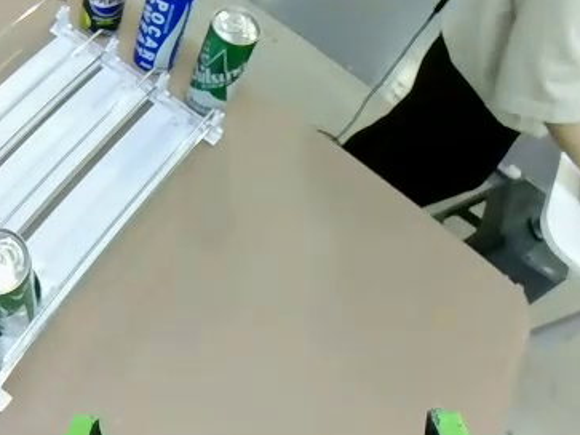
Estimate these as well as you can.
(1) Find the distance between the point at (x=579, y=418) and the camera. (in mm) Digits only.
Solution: 1775
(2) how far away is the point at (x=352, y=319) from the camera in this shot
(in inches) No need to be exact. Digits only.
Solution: 24
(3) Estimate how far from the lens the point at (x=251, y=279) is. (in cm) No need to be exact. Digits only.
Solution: 60
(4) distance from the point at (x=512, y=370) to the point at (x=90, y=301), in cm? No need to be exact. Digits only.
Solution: 50
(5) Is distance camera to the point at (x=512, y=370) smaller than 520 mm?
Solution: No.
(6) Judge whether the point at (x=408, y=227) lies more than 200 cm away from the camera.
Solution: No.
